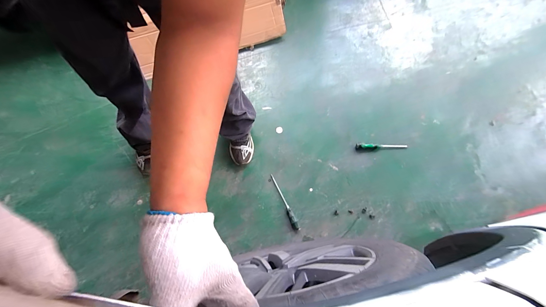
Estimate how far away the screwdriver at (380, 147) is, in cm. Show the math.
Edge pixels: (354, 147), (407, 147)
Real span parallel to the image plane ≈ 26.4 cm
Span in pixels = 407 - 354 = 53 px
Focal length ≈ 230 px
Distance = focal length · real span / span in pixels = 230 · 26.4 / 53 = 114.6 cm
